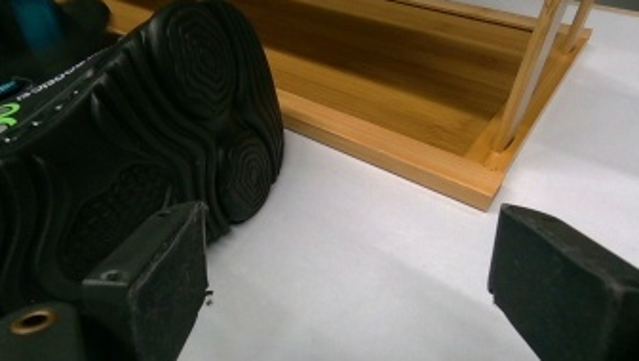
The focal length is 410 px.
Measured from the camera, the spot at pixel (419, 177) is 20.0 cm away.
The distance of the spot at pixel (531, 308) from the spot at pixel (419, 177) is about 11.9 cm.
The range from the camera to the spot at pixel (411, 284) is 16.0 cm.
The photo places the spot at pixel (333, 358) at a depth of 13.8 cm.
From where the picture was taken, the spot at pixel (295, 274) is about 16.4 cm away.
